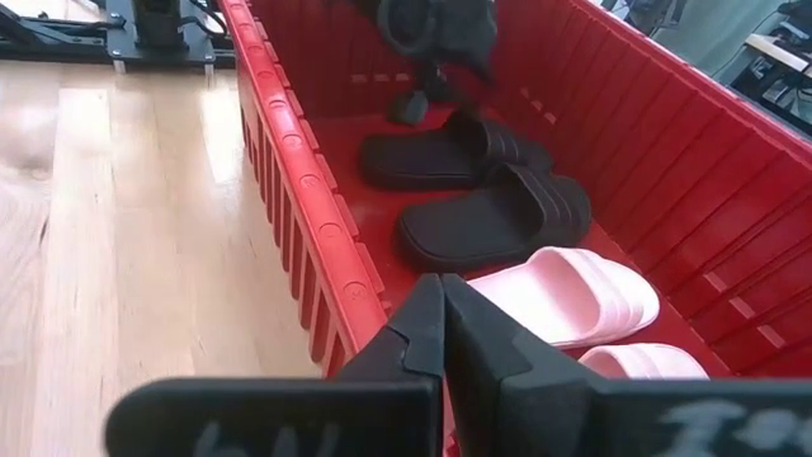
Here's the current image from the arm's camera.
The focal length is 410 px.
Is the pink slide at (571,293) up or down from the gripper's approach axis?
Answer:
down
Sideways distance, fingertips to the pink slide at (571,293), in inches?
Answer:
right: 6 inches
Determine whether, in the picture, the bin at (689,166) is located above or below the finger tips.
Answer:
above
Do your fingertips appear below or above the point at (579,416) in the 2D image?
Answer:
above
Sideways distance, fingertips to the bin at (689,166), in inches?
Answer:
right: 11 inches
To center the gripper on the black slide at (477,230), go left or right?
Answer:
right
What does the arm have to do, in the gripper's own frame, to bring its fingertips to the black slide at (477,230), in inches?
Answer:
right: 3 inches, then down: 4 inches, then forward: 13 inches
